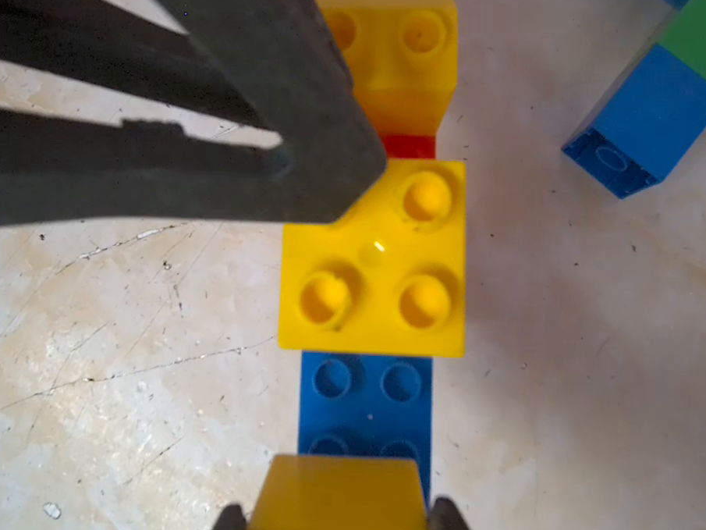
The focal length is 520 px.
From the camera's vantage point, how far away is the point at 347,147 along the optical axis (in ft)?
0.24

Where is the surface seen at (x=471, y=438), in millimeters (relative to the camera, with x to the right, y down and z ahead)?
(47, 65, 218)

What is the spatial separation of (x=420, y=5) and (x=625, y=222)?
159 mm

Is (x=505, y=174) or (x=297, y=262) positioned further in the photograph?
(x=505, y=174)

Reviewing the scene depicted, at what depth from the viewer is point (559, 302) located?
0.728ft

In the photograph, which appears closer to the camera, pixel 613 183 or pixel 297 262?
pixel 297 262

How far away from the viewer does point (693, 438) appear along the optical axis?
217mm

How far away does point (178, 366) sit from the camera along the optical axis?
22.3cm

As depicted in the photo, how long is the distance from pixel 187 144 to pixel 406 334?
4.5 cm

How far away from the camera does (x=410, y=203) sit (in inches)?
3.55

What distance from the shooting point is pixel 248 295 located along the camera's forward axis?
0.22 m

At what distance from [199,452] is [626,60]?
240 millimetres

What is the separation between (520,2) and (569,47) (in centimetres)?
2.8

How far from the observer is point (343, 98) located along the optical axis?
0.07 metres

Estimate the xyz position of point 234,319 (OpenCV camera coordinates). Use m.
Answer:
(-0.051, 0.021, 0.224)

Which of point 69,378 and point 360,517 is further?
point 69,378

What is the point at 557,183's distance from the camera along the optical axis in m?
0.23

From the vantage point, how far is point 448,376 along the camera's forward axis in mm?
220

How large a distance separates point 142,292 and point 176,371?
3.6 cm

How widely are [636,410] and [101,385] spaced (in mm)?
221

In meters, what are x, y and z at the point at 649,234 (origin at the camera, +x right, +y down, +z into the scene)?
(0.121, -0.012, 0.223)
